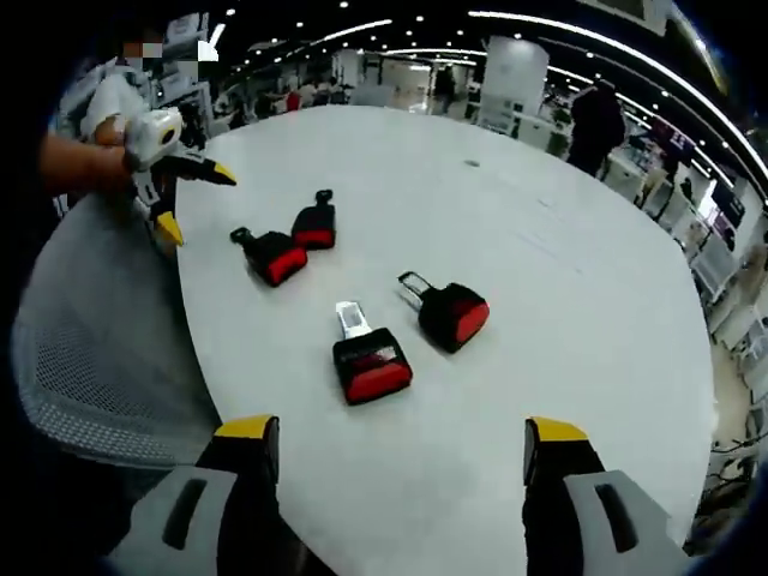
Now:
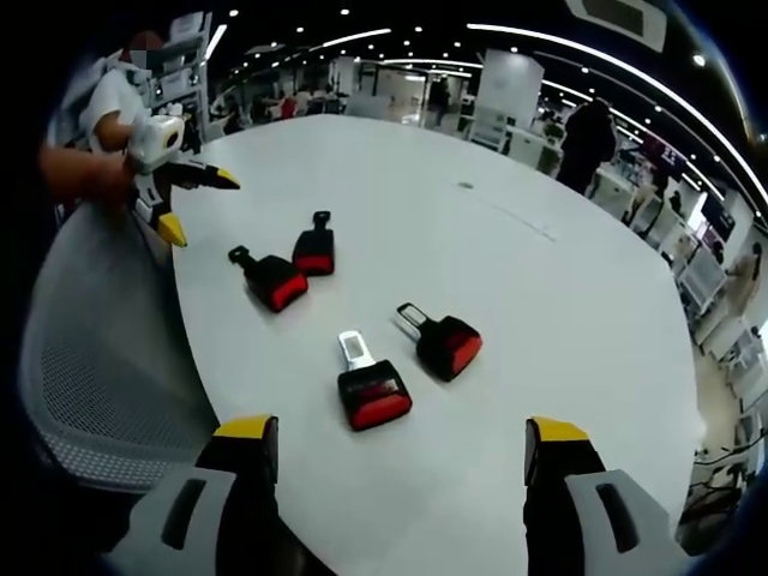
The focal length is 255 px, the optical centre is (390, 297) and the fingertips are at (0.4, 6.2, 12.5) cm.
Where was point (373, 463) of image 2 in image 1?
[371, 441]
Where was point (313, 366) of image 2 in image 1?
[310, 337]
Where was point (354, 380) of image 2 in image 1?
[349, 349]
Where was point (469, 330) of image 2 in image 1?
[475, 297]
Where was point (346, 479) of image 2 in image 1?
[341, 453]
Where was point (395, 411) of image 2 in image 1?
[394, 382]
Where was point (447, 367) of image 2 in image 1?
[451, 337]
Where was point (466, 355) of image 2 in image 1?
[471, 324]
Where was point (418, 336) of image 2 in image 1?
[420, 305]
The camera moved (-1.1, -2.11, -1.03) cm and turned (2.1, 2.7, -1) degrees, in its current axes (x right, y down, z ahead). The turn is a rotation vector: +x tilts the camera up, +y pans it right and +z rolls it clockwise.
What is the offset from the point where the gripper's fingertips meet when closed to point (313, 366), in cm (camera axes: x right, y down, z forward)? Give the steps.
Same point in image 1: (310, 337)
Lens distortion: too large to triangulate
Depth ≈ 22.3 cm
Right of the camera ≈ -7.1 cm
Down from the camera ≈ 6.5 cm
Offset = (right, down, depth) − fingertips = (-7.1, 6.5, 22.3) − (0.4, 6.2, 12.5) = (-7.5, 0.3, 9.8) cm
Is that point where the fingertips would close? no
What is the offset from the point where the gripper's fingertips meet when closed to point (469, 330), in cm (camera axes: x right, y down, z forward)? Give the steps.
Same point in image 1: (475, 297)
Lens distortion: too large to triangulate
Depth ≈ 22.9 cm
Right of the camera ≈ 7.4 cm
Down from the camera ≈ 3.1 cm
Offset = (right, down, depth) − fingertips = (7.4, 3.1, 22.9) − (0.4, 6.2, 12.5) = (7.0, -3.1, 10.4) cm
Is that point where the fingertips would close? no
